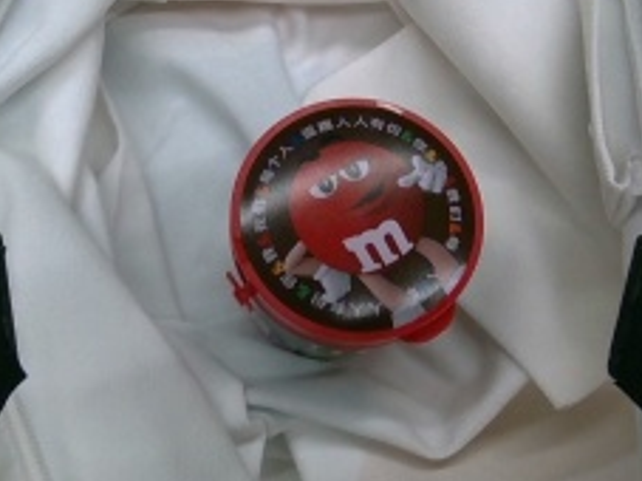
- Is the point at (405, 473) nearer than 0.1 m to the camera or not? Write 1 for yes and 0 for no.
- 0
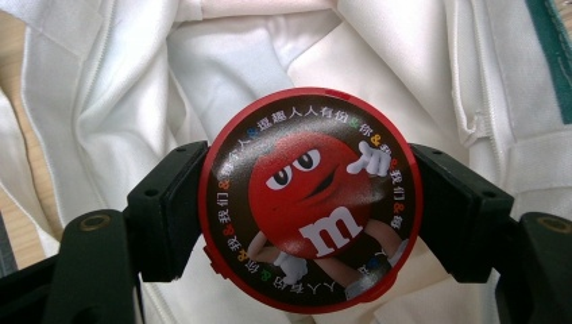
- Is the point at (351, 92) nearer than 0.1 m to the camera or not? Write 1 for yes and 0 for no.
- 0
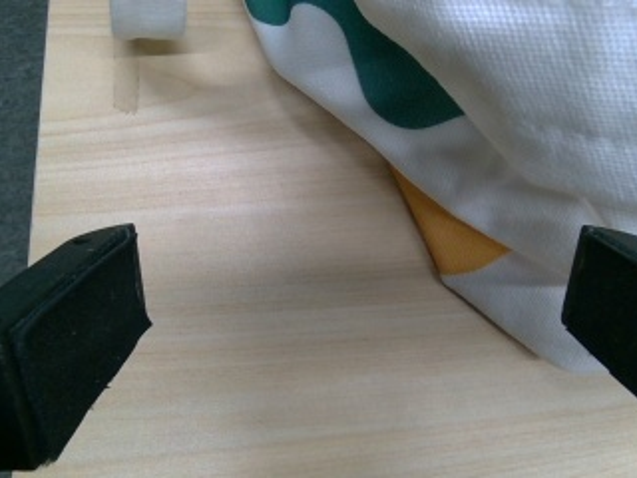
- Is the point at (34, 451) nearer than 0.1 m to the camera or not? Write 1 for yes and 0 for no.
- 1
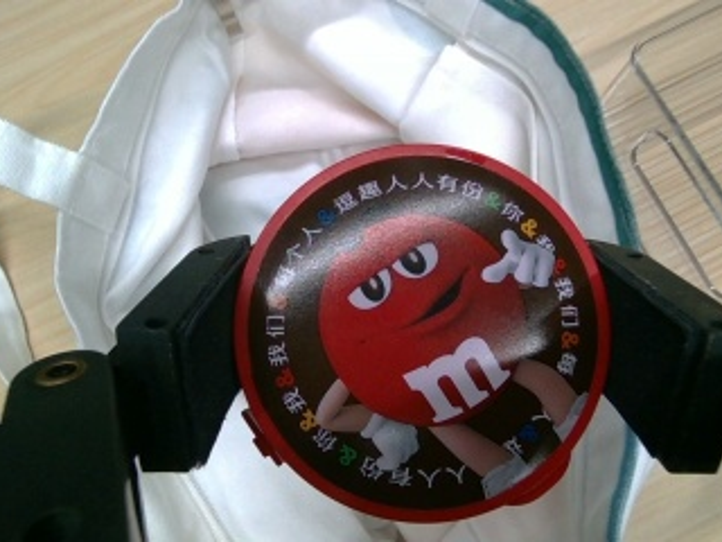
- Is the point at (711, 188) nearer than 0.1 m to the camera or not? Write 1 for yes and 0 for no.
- 0
